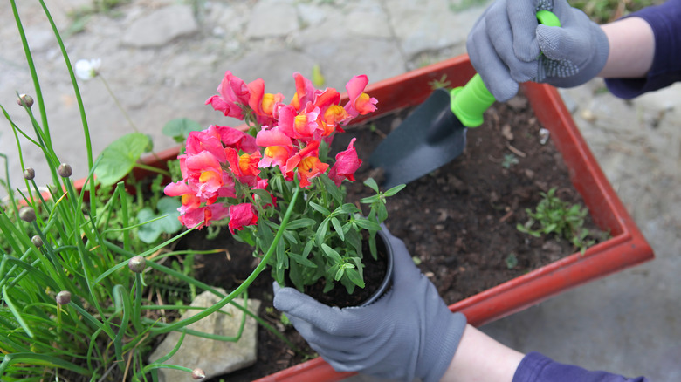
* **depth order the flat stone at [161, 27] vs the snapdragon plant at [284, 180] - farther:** The flat stone.
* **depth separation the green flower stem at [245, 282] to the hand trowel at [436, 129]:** 24.7 cm.
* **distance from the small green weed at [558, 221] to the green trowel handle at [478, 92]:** 16.7 cm.
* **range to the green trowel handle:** 68.7 cm.
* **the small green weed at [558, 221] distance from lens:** 73.3 cm.
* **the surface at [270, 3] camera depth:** 107.3 cm.
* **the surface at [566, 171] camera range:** 77.2 cm.
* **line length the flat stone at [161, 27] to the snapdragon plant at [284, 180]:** 59.2 cm.
